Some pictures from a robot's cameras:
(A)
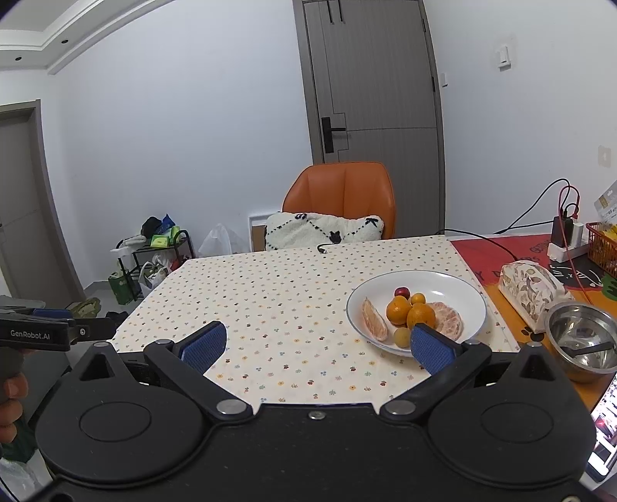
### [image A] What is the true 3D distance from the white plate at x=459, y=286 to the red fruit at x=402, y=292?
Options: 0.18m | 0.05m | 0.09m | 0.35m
0.09m

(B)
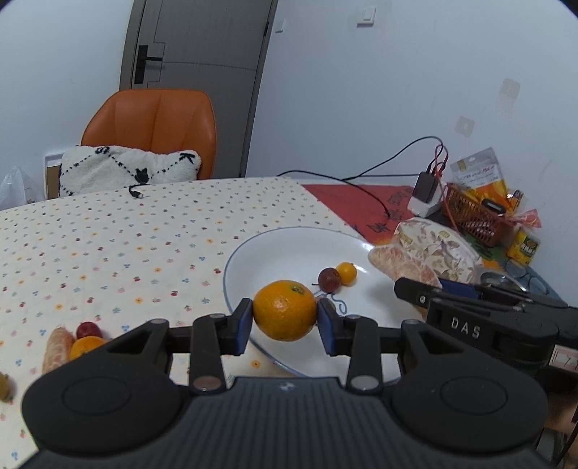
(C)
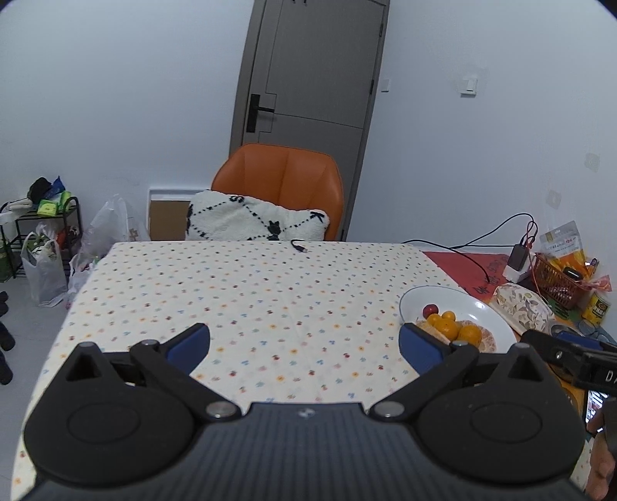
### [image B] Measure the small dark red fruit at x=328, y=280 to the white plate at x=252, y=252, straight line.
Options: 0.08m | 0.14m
0.08m

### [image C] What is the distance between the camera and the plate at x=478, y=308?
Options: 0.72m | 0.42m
0.42m

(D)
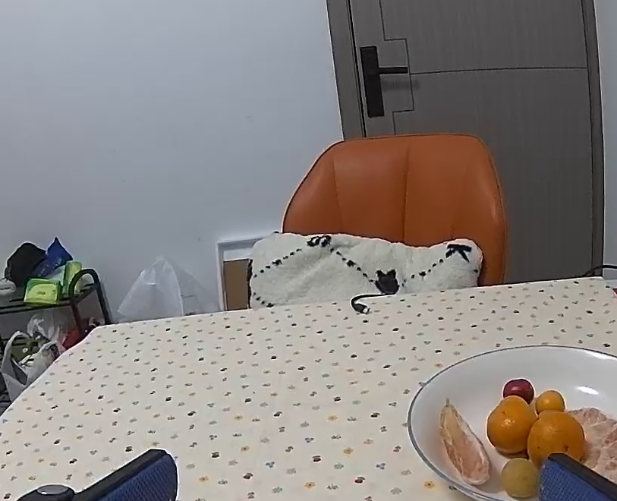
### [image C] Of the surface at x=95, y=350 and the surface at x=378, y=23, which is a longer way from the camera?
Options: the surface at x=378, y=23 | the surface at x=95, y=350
the surface at x=378, y=23

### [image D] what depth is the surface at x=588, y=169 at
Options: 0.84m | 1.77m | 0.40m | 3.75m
1.77m

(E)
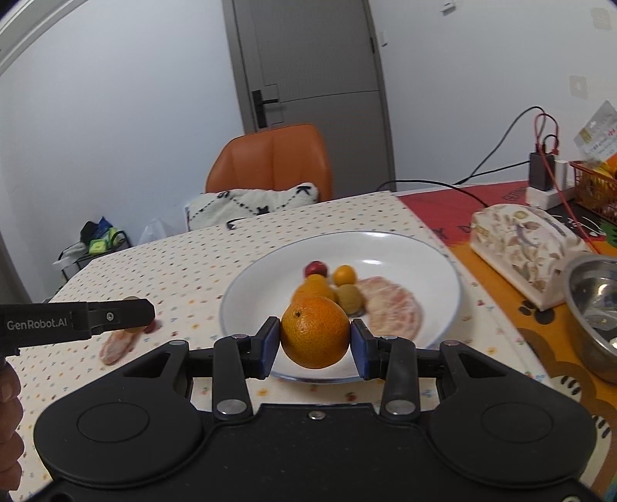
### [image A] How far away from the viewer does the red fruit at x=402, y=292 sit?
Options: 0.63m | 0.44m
0.44m

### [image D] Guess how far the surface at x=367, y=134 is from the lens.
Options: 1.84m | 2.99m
1.84m

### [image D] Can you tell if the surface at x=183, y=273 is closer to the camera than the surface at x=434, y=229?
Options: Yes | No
No

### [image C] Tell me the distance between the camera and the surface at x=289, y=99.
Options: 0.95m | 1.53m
1.53m

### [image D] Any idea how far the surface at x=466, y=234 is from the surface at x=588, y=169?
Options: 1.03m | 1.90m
1.03m

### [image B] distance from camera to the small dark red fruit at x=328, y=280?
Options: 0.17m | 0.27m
0.27m

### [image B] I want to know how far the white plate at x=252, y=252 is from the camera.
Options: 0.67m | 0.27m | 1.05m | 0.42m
0.27m

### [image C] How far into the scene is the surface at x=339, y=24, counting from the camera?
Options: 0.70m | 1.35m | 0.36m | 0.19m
1.35m

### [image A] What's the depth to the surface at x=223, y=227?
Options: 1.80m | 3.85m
1.80m

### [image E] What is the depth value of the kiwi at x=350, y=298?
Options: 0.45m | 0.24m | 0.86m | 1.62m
0.24m

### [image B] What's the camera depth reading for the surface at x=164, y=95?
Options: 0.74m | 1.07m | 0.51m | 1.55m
0.74m

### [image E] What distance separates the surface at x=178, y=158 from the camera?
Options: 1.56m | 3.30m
1.56m

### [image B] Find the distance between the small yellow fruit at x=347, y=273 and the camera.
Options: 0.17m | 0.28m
0.28m

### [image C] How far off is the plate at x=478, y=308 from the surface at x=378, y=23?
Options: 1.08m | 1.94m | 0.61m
1.94m

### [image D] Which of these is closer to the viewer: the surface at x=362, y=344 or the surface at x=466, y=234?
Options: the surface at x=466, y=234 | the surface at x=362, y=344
the surface at x=362, y=344

